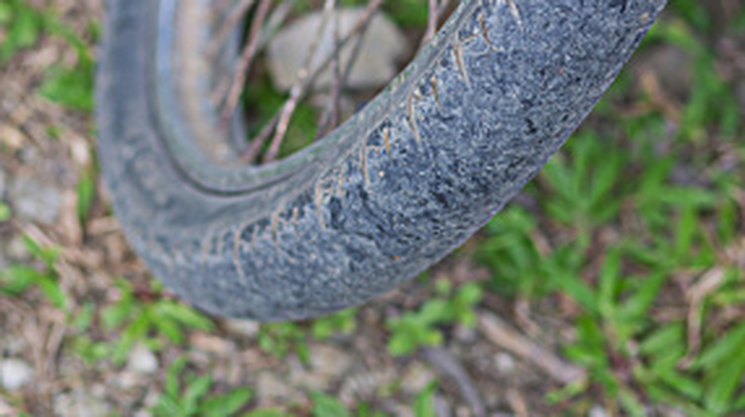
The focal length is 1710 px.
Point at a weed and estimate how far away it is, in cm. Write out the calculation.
Position in the image: (433, 316)
Opposite edges: (389, 347), (480, 287)
Size in pixels = √((480 − 389)² + (347 − 287)²) = 109 px
True size ≈ 4.7 cm
Depth = focal length × true size / size in pixels = 1710 × 4.7 / 109 = 73.7 cm
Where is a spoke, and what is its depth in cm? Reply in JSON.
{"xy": [329, 9], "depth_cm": 66.6}
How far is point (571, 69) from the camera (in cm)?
55.9
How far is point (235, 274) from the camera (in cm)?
63.6
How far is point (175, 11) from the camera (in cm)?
76.5
